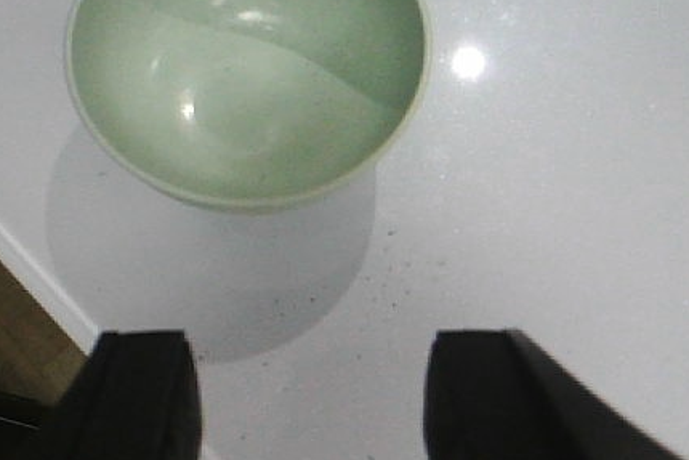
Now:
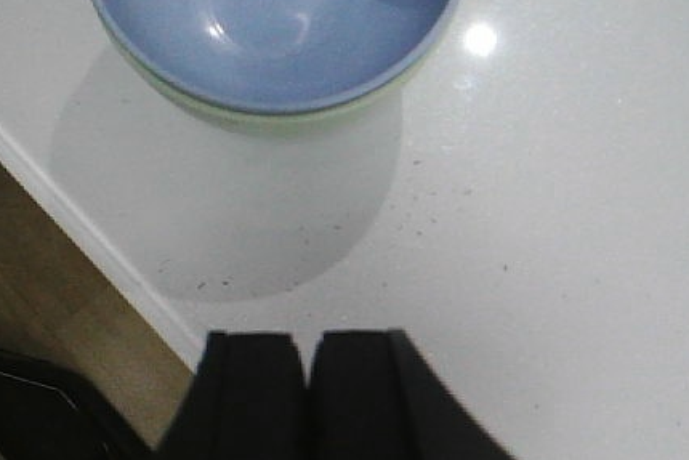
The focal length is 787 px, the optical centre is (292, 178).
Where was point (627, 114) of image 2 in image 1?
[595, 187]
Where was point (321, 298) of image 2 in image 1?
[295, 377]
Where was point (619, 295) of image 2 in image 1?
[588, 371]
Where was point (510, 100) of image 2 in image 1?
[481, 173]
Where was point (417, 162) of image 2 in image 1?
[390, 237]
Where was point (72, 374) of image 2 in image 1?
hidden
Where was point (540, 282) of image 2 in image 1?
hidden
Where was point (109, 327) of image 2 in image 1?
hidden
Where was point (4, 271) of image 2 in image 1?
out of view
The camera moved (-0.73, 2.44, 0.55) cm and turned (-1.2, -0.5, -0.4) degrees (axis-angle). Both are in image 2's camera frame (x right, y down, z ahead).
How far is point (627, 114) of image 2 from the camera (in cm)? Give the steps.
Same point in image 1: (595, 187)
Lens distortion: small
Corrected for the turn = (595, 187) rotated by (1.2, 0.5, 0.4) degrees = (603, 173)
Disparity in y = 173 - 114 = 59 px
Pixels from centre = 173 - 178 = -5 px
Depth = (focal length · move down - pixels from centre · move ahead) / disparity = (787 · 2.44 - (-5) · 0.55) / 59 = (1920.28 - (-2.75)) / 59 = 1923.03 / 59 = 32.6 cm
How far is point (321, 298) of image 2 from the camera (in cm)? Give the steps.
Same point in image 1: (295, 377)
Lens distortion: small
Corrected for the turn = (295, 377) rotated by (1.2, 0.5, 0.4) degrees = (301, 360)
Disparity in y = 360 - 298 = 62 px
Pixels from centre = 360 - 178 = 182 px
Depth = (focal length · move down - pixels from centre · move ahead) / disparity = (787 · 2.44 - 182 · 0.55) / 62 = (1920.28 - 100.1) / 62 = 1820.18 / 62 = 29.4 cm
